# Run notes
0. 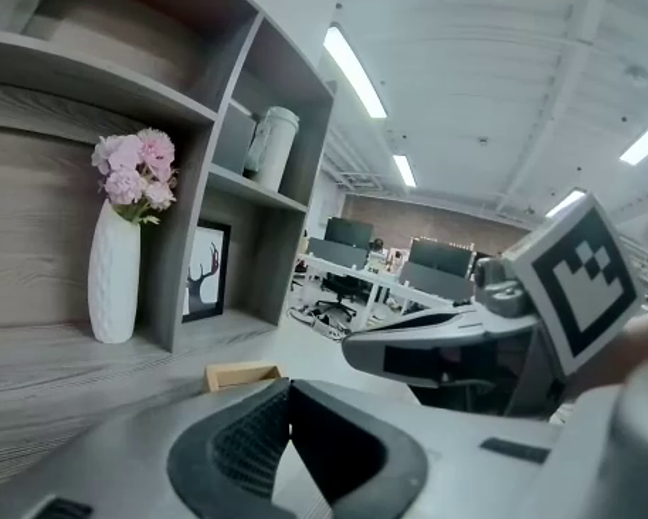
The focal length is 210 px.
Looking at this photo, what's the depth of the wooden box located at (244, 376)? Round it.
approx. 0.2 m
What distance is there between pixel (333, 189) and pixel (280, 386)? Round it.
approx. 5.4 m
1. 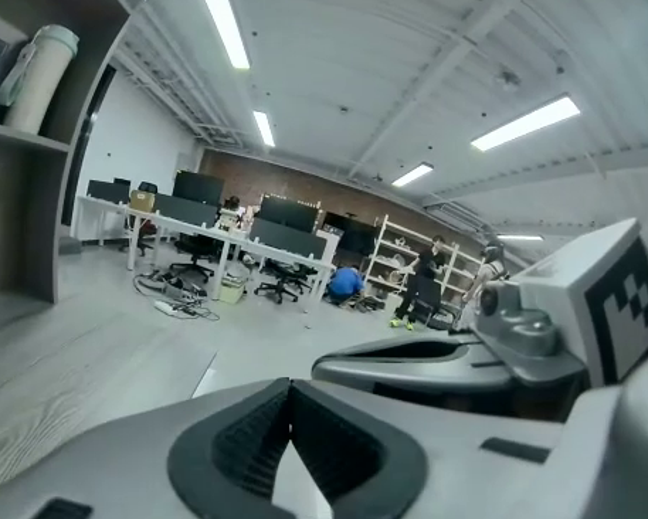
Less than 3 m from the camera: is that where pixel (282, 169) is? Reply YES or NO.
NO
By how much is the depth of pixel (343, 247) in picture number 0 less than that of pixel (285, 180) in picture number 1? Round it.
2.0 m
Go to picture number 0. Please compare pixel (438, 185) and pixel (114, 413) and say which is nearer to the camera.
pixel (114, 413)
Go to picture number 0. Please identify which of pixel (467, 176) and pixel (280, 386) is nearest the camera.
pixel (280, 386)
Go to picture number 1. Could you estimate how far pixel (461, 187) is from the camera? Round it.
approx. 3.9 m
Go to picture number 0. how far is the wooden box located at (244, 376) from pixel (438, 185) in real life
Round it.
approx. 5.0 m
